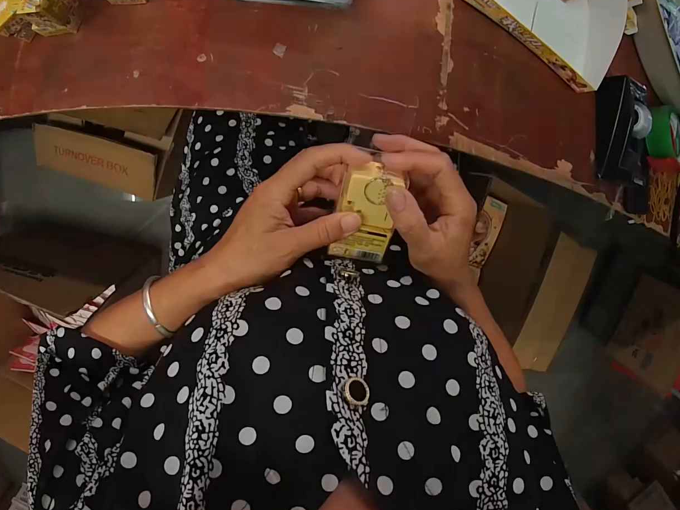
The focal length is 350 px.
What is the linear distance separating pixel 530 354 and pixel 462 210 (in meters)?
0.842

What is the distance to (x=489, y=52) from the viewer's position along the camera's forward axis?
1.041 ft

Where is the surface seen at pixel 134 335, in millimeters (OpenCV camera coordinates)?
(-190, 74, 273)

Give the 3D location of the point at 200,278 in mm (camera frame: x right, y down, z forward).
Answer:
(-114, 18, 265)

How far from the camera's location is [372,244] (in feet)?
0.949

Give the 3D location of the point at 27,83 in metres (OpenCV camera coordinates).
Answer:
(-0.350, -0.207, 0.233)

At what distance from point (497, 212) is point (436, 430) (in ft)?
2.600

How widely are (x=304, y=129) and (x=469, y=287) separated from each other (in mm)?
306

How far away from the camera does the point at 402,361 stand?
0.205m

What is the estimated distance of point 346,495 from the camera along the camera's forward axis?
0.149 meters

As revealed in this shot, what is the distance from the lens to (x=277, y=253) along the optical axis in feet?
0.841

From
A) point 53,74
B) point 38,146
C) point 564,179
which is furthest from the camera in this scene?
point 38,146

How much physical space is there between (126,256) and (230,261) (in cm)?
92.7

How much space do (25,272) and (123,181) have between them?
1.034 ft

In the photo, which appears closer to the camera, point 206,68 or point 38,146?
point 206,68

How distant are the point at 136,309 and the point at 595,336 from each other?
5.210ft

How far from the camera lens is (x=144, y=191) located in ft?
2.293

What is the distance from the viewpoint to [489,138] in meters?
0.342

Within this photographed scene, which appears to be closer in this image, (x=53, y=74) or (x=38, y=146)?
(x=53, y=74)

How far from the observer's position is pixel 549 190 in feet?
3.611

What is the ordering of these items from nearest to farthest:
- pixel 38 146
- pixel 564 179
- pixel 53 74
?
pixel 53 74, pixel 564 179, pixel 38 146

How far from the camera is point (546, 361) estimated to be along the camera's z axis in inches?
35.24

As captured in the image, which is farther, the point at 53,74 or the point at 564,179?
the point at 564,179
